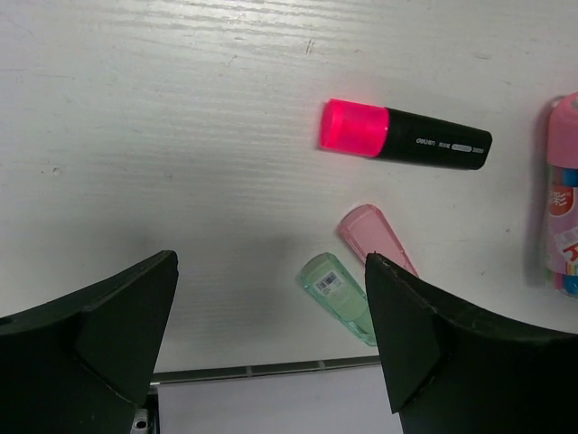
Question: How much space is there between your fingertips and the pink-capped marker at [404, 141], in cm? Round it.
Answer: The gap from the gripper tips to the pink-capped marker at [404, 141] is around 10 cm.

